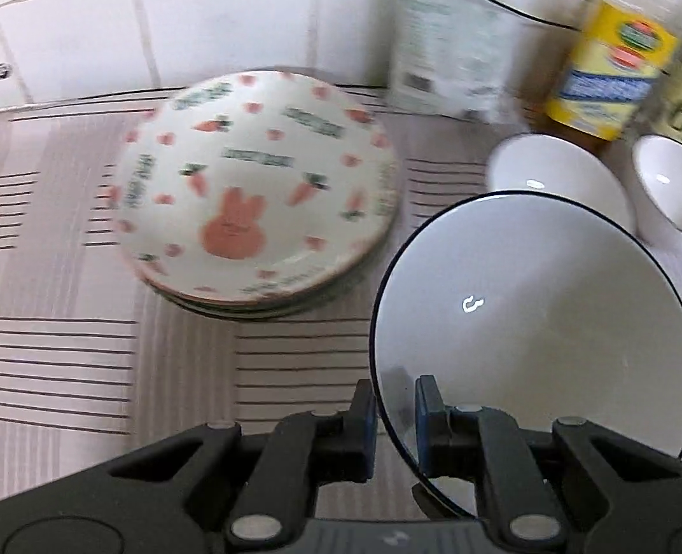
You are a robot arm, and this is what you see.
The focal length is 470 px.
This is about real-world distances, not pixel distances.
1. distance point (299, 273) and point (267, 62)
21.0 centimeters
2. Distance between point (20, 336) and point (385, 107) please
34.5 centimeters
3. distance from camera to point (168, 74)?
38.1 centimeters
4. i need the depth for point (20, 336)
28.1 centimeters
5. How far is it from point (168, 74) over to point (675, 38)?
44.3 centimeters
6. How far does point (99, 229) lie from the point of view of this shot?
33.3 centimeters
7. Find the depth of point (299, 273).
29.4 centimeters
